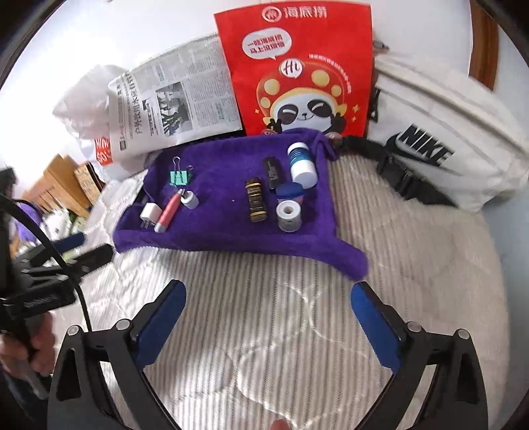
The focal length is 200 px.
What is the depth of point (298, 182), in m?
0.287
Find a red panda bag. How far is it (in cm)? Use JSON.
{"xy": [300, 60], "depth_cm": 23.2}
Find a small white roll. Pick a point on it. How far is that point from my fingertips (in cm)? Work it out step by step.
Where the fingertips would meet: at (270, 280), depth ≈ 12.9 cm
Small white roll: at (289, 209), depth ≈ 25.6 cm
Ahead = object depth − fingertip depth = 25.6 − 12.9 = 12.7 cm
Right of the fingertips ≈ 2.5 cm
Down from the fingertips ≈ -5.5 cm
Straight-line distance = √(ahead² + right² + down²) = √(12.7² + 2.5² + (-5.5)²) = 14.1 cm
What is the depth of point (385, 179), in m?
0.295
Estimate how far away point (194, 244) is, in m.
0.251
